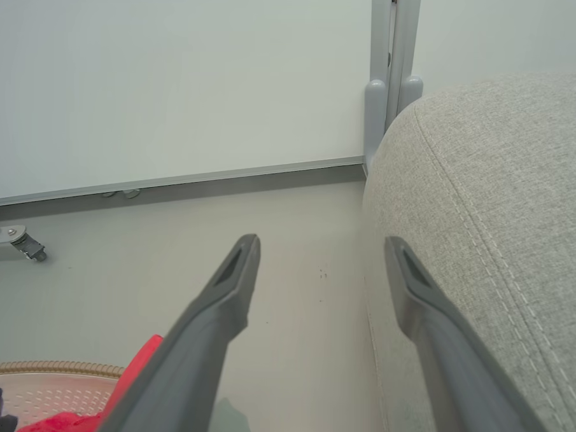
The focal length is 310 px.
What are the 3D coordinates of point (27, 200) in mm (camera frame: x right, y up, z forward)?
(-593, 36, 733)

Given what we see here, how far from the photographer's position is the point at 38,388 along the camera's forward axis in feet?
1.162

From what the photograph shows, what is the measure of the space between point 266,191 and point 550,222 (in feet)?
2.025

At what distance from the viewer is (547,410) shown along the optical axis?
0.104 metres

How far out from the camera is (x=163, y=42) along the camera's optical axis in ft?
1.699

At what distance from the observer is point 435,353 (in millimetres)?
66

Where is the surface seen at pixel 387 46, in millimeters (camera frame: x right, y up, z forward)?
(171, 291, 521)

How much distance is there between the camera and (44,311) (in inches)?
22.76

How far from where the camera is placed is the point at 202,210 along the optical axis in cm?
71.3

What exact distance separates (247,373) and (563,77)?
48.2cm

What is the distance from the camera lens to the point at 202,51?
0.527 meters

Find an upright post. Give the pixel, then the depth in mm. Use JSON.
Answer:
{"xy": [394, 86], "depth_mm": 559}

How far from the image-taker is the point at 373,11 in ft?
1.590

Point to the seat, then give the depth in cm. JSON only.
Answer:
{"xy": [572, 214], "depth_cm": 13.8}

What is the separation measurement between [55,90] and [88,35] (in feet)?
0.416

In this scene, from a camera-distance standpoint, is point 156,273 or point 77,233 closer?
point 156,273

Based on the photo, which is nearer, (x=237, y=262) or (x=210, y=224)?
(x=237, y=262)

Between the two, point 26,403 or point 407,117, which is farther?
point 26,403

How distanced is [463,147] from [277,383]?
37.6cm
